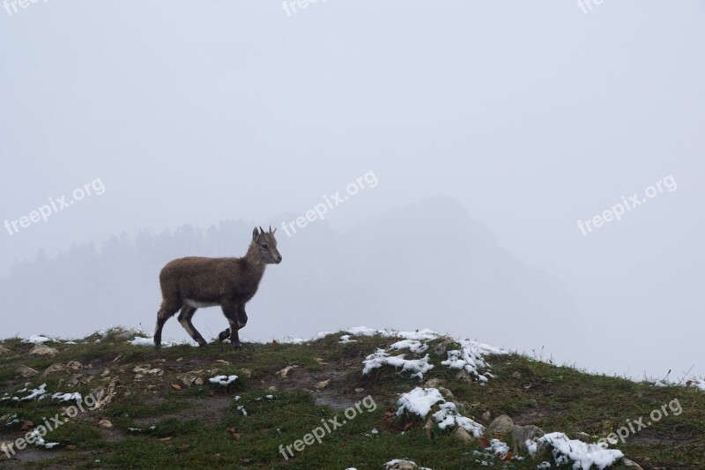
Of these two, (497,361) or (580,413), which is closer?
(580,413)

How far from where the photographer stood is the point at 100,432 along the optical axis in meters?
9.72

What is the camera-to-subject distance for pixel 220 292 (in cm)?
1542

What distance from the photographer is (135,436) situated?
9.56m

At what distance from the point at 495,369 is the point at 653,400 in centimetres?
286

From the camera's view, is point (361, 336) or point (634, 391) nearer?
point (634, 391)

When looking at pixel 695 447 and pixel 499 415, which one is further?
pixel 499 415

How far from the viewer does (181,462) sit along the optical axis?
8367 mm

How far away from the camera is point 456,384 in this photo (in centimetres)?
1084

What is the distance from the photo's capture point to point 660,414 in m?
8.98

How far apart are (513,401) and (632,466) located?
3156 mm

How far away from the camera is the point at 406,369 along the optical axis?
37.7 ft

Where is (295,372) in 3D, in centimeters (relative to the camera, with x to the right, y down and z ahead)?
(-115, 279, 1239)

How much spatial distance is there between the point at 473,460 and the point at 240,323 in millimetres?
8989

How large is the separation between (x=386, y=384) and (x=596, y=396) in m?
3.59

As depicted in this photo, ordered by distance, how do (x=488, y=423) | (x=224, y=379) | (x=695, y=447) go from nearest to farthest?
1. (x=695, y=447)
2. (x=488, y=423)
3. (x=224, y=379)

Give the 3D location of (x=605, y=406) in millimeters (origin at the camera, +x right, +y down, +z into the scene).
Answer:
(4028, 2718, 9719)

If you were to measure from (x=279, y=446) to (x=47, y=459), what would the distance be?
10.6ft

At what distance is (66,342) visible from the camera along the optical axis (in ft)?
55.5

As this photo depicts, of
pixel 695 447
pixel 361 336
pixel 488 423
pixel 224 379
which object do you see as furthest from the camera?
pixel 361 336

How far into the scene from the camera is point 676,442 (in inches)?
319

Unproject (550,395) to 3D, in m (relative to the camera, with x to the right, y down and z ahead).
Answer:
(3.42, 2.77, 10.56)

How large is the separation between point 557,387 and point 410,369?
2640mm
